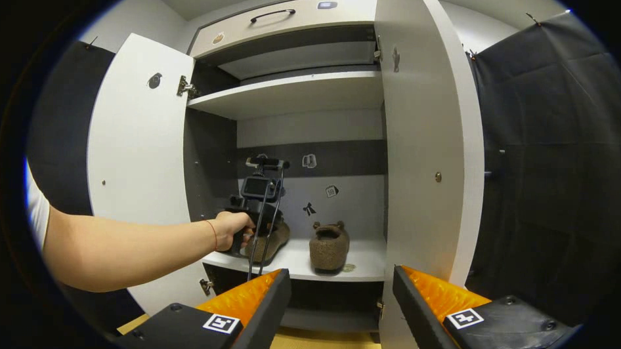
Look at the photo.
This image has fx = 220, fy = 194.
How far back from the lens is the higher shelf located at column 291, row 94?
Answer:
48 cm
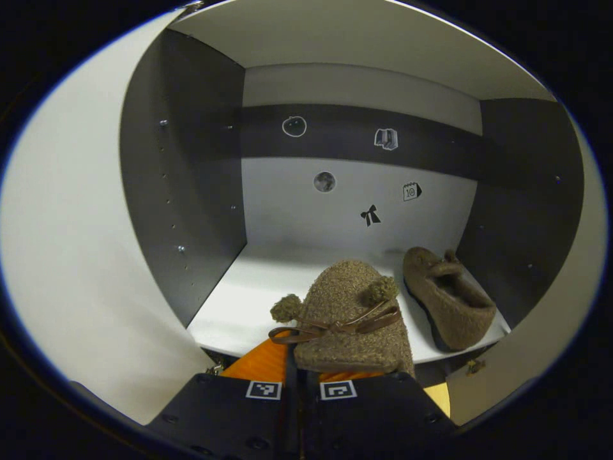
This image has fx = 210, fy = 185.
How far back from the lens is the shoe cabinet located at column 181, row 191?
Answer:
19 cm
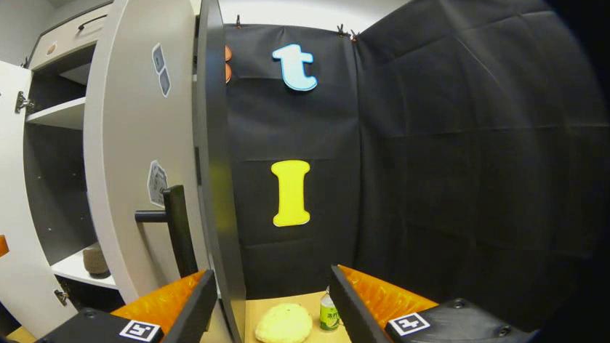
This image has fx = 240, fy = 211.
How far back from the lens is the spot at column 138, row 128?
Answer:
14 cm
